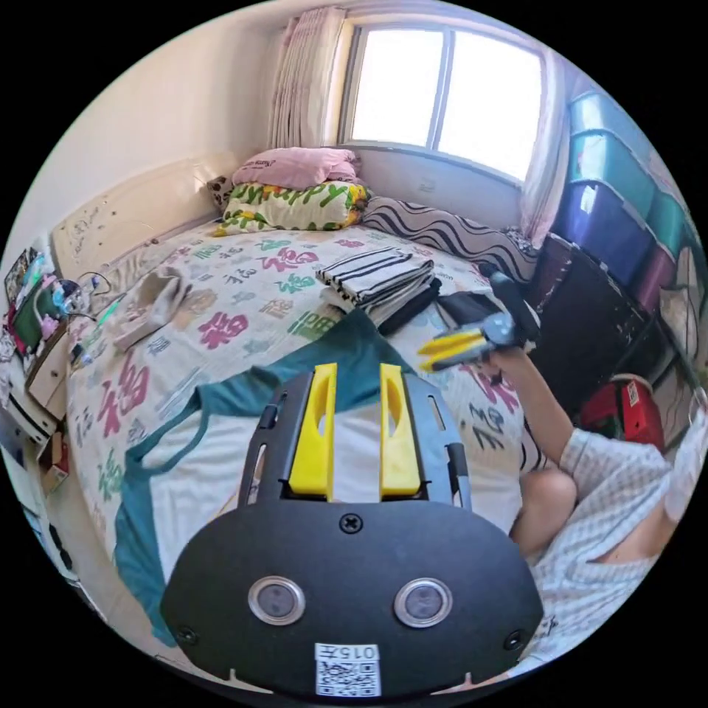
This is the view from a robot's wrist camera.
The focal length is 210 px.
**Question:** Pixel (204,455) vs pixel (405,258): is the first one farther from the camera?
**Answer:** No

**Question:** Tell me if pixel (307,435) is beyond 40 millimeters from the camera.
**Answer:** Yes

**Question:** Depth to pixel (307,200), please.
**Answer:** Roughly 901 millimeters

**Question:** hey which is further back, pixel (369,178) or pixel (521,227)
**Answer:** Pixel (369,178)

